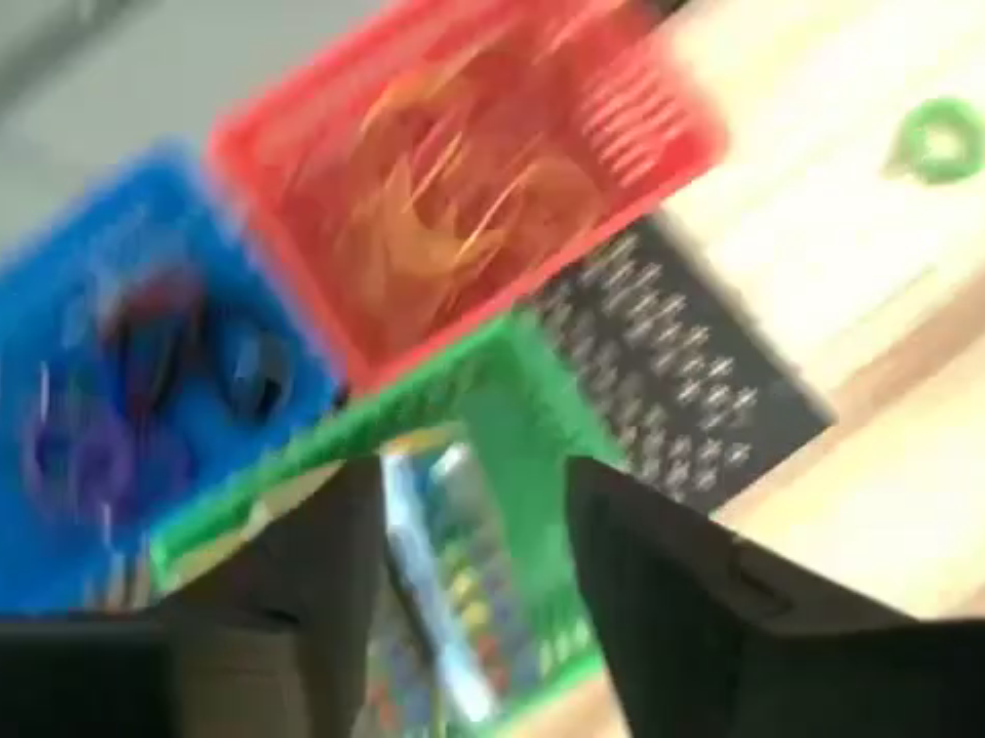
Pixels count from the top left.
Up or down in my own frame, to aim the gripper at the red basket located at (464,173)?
up
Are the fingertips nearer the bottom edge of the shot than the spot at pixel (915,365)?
yes
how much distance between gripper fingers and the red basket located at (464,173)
~7.6 in
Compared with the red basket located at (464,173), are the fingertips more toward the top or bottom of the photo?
bottom
